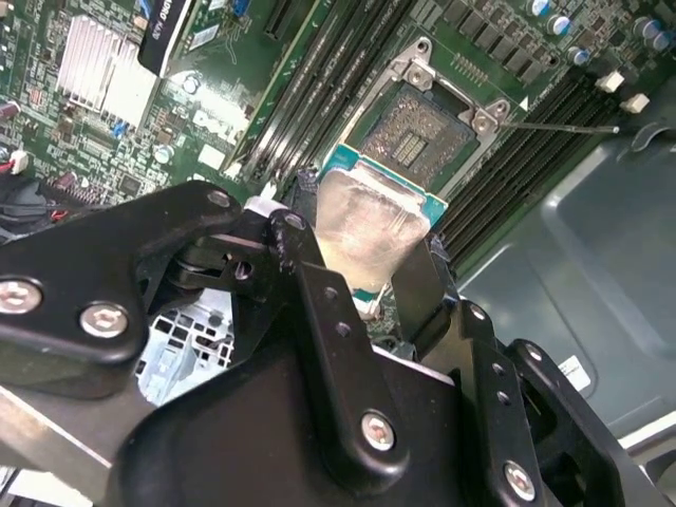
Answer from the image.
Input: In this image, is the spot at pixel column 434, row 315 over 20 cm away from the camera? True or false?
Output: false
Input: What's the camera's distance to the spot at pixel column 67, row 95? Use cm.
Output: 22.5
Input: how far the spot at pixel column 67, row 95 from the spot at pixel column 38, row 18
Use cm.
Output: 3.7
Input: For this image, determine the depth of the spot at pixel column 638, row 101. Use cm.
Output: 20.9
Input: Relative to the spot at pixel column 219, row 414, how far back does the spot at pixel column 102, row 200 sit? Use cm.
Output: 20.7
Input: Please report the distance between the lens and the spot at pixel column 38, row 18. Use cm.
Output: 20.8
